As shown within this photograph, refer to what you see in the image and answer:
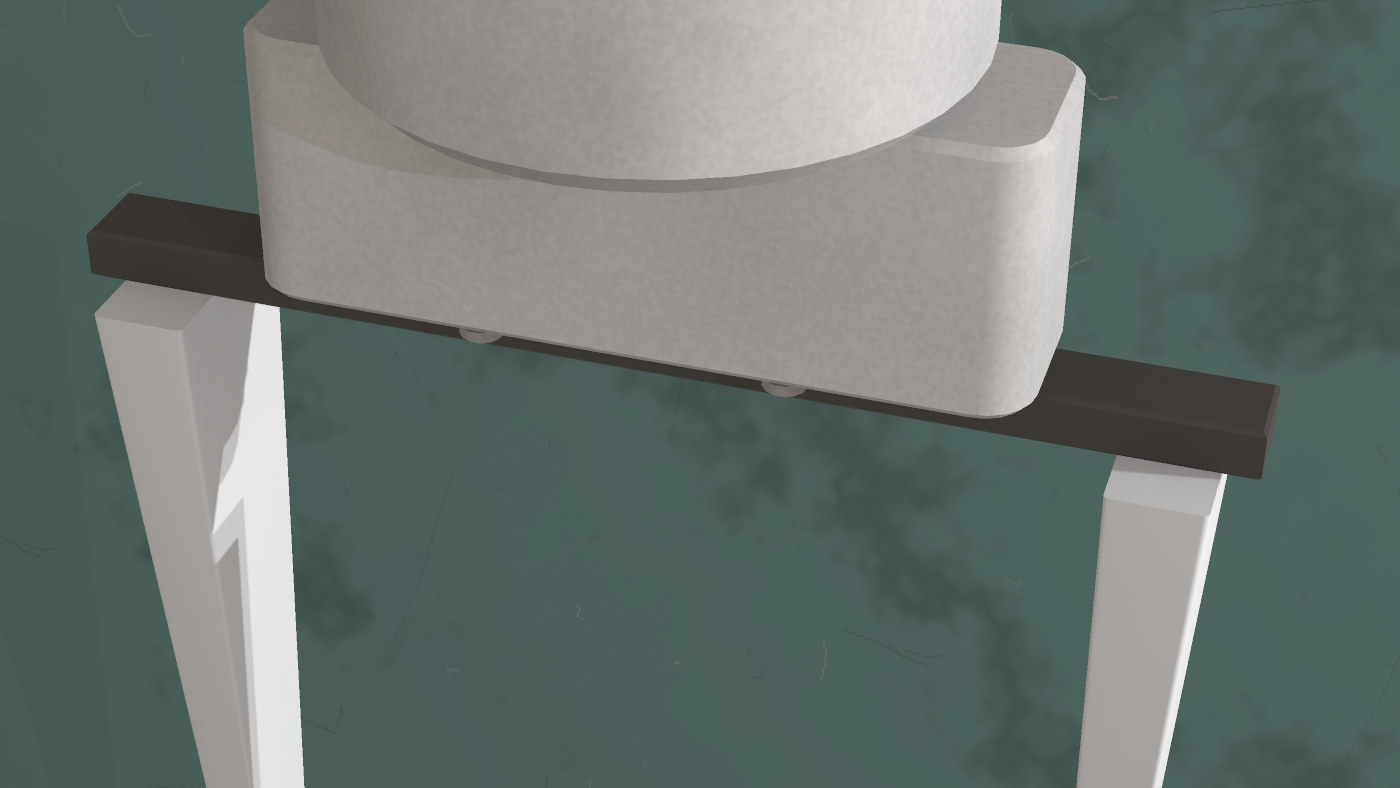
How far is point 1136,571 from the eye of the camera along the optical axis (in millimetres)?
290

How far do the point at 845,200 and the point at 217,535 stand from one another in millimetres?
96

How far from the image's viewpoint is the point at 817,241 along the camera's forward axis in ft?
0.92

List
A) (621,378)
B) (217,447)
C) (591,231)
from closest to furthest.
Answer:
(591,231) < (217,447) < (621,378)

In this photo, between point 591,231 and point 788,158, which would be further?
point 591,231

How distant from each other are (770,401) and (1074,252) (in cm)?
9.4

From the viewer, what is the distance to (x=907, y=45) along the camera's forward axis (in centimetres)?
26.0

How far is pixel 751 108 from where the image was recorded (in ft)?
0.84

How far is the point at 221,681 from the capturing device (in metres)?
0.34

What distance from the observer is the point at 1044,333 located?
286 millimetres

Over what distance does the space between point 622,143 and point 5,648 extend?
0.64 metres

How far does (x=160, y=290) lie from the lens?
0.32 meters

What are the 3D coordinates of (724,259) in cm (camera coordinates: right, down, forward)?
(0.2, -1.4, 28.5)

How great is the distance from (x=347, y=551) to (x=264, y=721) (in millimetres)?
462

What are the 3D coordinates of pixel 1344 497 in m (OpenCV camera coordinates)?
(0.167, 0.027, 0.726)

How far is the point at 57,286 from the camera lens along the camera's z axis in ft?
2.69

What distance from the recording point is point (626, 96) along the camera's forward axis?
0.830 feet

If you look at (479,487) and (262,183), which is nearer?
(262,183)

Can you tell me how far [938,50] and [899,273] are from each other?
0.03 metres

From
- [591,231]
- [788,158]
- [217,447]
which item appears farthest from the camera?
[217,447]

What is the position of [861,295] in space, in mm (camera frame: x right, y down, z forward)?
(16, -10, 282)

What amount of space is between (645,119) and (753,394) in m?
0.51

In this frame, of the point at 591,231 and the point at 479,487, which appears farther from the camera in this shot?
the point at 479,487
